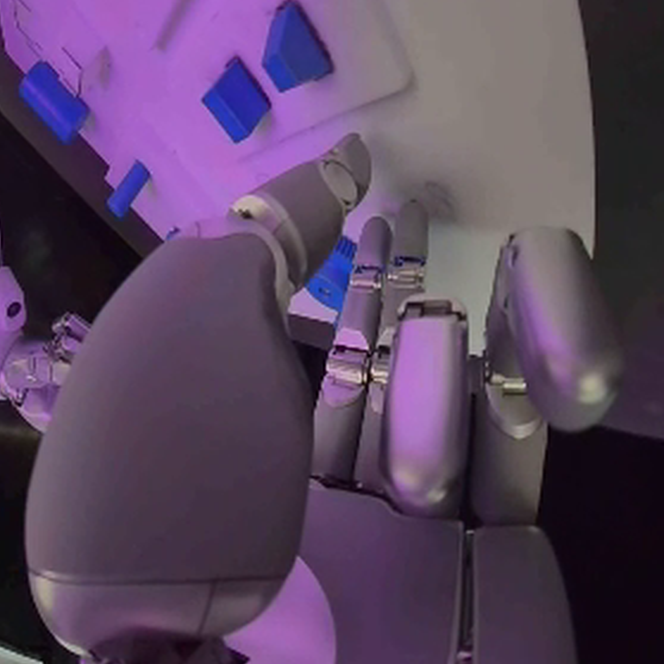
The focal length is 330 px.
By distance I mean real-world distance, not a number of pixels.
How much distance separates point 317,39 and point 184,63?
0.247 ft

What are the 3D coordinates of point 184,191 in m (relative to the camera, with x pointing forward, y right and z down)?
(0.226, -0.114, -0.088)

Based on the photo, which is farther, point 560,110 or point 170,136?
point 170,136

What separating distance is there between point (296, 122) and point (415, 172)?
0.167ft

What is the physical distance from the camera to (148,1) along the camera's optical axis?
0.09m

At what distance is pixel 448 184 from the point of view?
120mm

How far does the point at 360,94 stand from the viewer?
0.323ft

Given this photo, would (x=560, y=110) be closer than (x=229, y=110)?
Yes

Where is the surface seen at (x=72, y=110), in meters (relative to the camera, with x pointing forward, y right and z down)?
(0.186, -0.212, -0.146)

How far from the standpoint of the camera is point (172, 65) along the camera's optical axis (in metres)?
0.13

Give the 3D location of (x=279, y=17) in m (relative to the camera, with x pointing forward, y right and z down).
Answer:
(0.079, -0.014, -0.076)

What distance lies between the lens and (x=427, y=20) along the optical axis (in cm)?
7.5

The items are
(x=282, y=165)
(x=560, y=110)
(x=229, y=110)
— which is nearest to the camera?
(x=560, y=110)

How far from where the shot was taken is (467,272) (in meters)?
0.15

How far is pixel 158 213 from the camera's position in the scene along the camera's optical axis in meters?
0.28

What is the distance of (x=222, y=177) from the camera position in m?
0.19

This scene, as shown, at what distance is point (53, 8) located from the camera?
0.10 meters

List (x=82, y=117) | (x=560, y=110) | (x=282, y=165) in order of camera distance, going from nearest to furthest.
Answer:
1. (x=560, y=110)
2. (x=282, y=165)
3. (x=82, y=117)

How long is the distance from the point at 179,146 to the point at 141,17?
0.08m

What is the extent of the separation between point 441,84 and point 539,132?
0.112 ft

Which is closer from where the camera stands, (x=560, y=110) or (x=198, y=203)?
(x=560, y=110)

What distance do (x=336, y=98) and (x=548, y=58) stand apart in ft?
0.23

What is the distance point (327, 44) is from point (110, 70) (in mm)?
164
